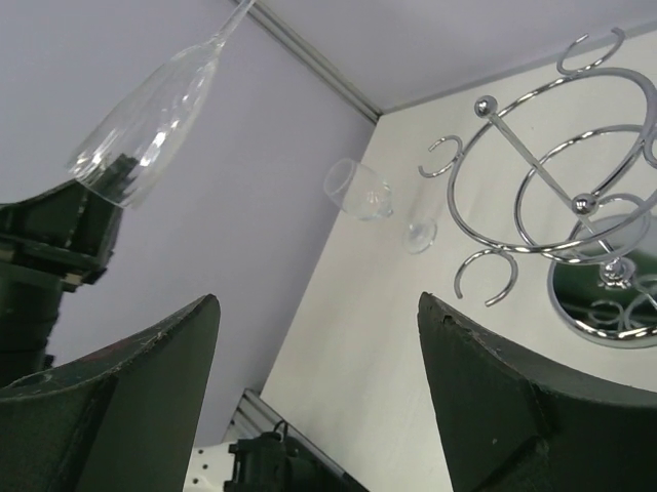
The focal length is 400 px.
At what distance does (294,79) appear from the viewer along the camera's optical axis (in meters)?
0.908

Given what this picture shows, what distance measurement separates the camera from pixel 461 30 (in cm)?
68.9

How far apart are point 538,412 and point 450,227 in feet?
1.986

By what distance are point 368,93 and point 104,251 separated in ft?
2.679

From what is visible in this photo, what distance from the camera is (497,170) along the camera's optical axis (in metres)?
0.624

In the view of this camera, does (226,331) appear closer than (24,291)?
No

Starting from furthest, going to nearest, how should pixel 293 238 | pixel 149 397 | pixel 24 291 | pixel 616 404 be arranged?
pixel 293 238 > pixel 24 291 > pixel 149 397 > pixel 616 404

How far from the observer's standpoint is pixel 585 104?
0.558 meters

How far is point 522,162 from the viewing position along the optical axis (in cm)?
59.6

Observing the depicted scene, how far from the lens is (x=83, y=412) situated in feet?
0.212

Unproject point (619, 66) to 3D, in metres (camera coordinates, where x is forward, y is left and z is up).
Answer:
(0.545, -0.399, 0.251)

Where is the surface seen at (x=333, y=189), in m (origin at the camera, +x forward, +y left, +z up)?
(0.599, -0.007, 0.090)

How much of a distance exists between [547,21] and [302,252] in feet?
2.066

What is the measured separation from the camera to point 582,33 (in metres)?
0.603

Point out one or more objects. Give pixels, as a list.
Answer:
- spare glass (358, 191)

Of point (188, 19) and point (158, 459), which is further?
point (188, 19)

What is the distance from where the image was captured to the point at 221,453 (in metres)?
0.538

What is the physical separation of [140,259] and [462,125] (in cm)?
64.8
